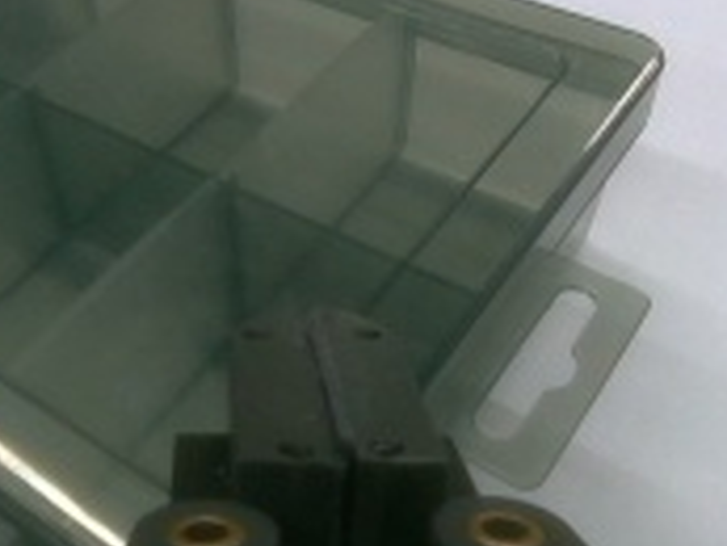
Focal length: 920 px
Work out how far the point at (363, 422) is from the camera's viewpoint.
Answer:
8.3 cm.
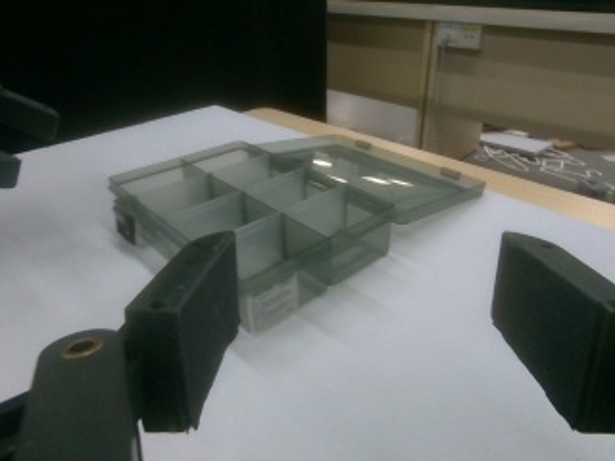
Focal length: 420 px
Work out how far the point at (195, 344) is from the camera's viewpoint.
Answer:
7.4 cm.
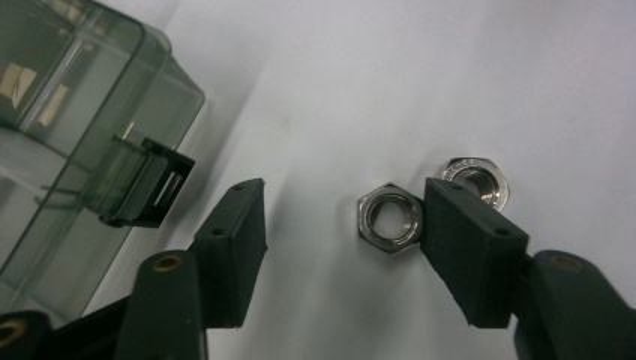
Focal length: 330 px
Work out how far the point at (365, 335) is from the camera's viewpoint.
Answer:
10.8 cm.
